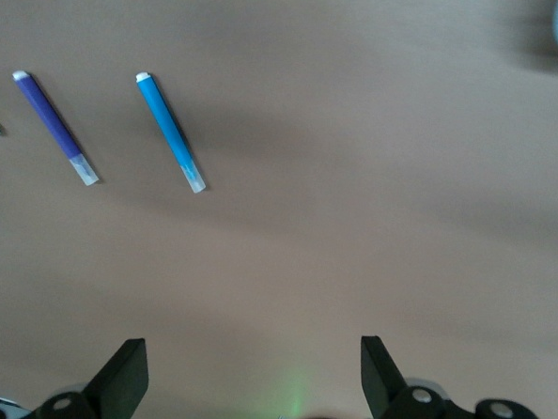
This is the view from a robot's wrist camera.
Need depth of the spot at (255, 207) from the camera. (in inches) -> Depth: 16.3 inches.
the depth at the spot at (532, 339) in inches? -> The depth is 17.6 inches.
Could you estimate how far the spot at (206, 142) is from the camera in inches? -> 15.1 inches.
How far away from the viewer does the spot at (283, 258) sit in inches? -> The camera is 17.5 inches from the spot at (283, 258).
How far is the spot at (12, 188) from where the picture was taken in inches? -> It's 18.1 inches away.
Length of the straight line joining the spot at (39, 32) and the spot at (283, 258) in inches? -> Best guess: 13.7 inches.
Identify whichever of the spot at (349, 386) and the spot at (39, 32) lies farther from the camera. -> The spot at (349, 386), it's more distant.
